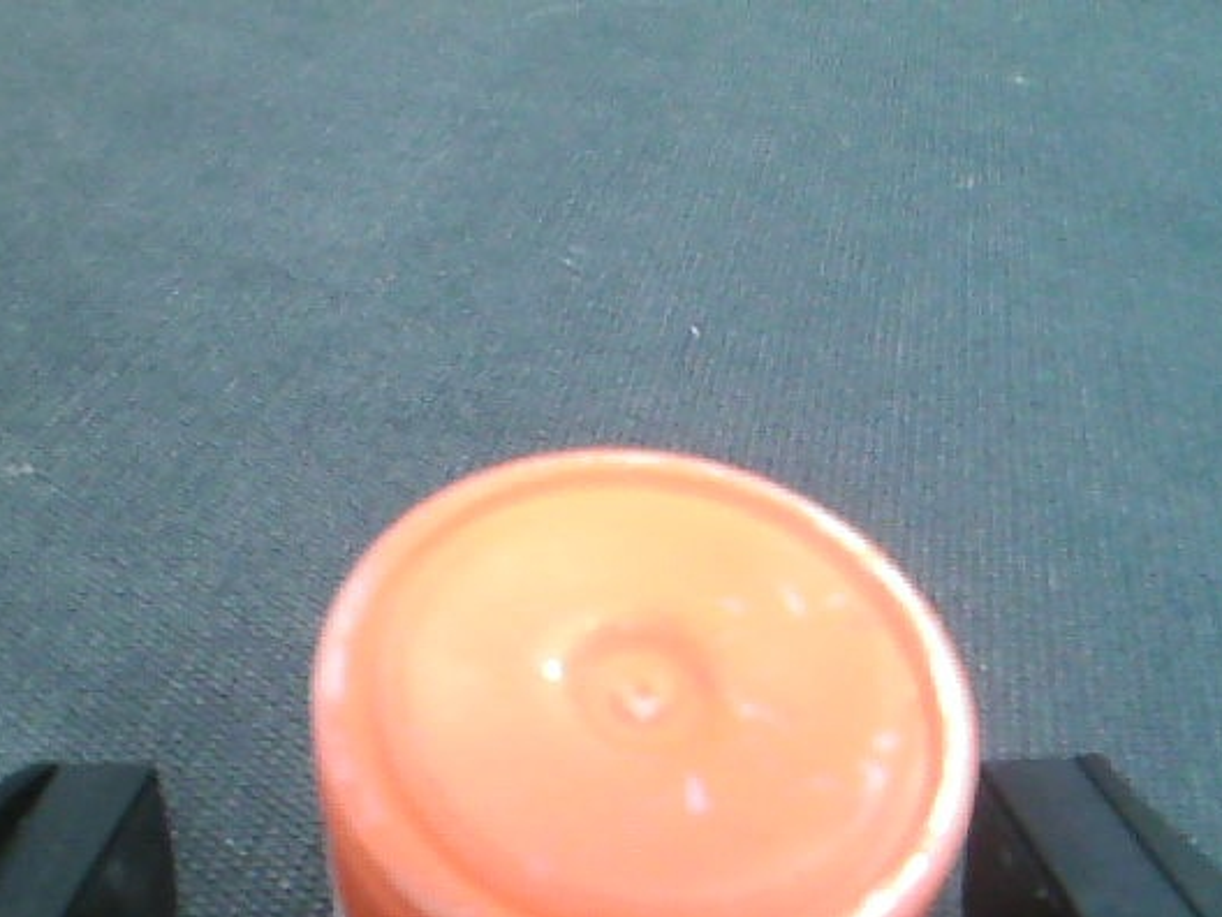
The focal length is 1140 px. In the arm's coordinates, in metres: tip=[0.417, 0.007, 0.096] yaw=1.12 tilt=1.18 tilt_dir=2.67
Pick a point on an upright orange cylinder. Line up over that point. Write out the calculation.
Upright orange cylinder: pixel (644, 721)
Where the gripper would land: (569, 793)
Gap right in the picture ≈ 0.002 m
Gap up in the picture ≈ -0.020 m, after correcting for the viewing angle (in raw pixels, the point is above the landing spot)
Picture right, in the arm's axes = (cos(yaw), sin(yaw)) = (cos(1.12), sin(1.12)) = (0.436, 0.900)
Picture up, in the arm's axes = (-sin(yaw), cos(yaw)) = (-0.900, 0.436)
Move = gap right × picture right + gap up × picture up = 0.002 × (0.436, 0.900) + (-0.020) × (-0.900, 0.436) = (0.019, -0.007) m
Target = tip + move = (0.417, 0.007) + (0.019, -0.007) = (0.436, 0.000) m
Length of the move = √(0.019² + (-0.007)²) = 0.02025 m
Lined up already (within 0.02 m)? 0.02025 ≥ 0.02, so no
